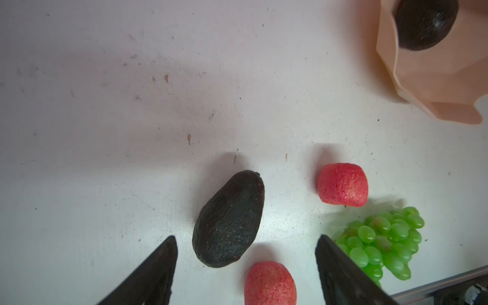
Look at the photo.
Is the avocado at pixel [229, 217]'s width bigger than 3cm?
Yes
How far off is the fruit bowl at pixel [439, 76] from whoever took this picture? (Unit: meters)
~0.270m
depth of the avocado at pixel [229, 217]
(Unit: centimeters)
~15.2cm
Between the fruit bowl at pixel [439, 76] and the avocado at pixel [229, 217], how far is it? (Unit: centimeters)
~38.1cm
